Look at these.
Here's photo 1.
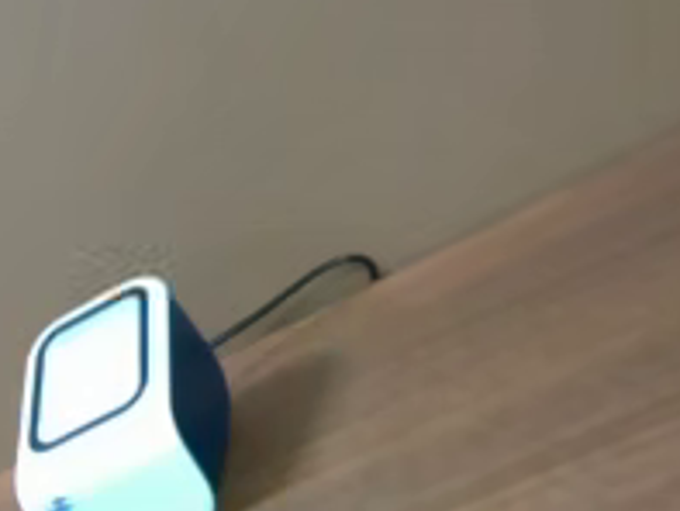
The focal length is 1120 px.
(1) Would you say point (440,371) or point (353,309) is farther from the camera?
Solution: point (353,309)
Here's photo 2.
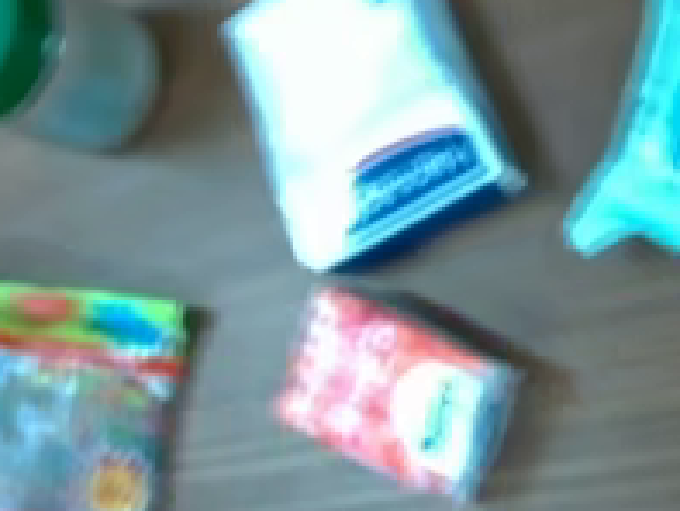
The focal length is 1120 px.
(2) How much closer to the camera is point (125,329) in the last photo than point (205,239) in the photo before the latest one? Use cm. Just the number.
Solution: 18.6
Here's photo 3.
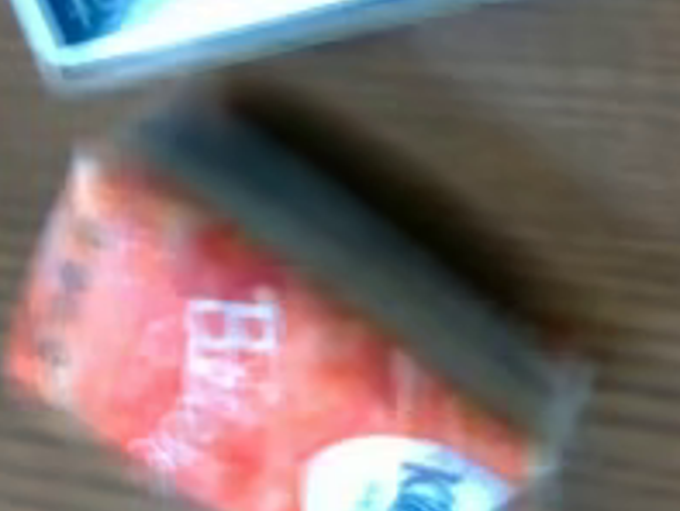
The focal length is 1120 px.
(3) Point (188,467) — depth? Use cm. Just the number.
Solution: 16.1
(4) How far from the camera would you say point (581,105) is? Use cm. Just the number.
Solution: 14.7
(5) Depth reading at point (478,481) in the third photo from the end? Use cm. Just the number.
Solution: 43.5
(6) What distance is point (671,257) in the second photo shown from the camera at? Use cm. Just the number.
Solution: 35.5
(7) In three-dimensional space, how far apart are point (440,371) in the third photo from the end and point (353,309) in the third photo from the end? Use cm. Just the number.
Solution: 12.1
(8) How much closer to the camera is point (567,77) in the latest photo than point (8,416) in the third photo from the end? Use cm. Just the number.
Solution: 56.3
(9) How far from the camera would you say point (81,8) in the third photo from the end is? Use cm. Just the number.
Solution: 58.7
